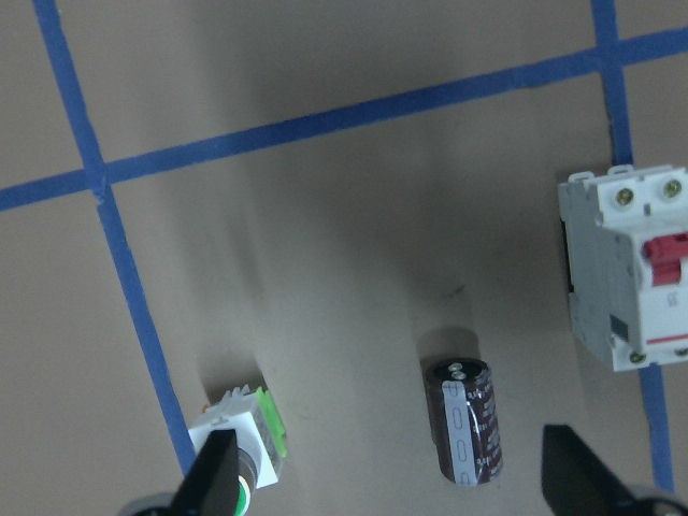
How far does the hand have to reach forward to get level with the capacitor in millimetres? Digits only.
54
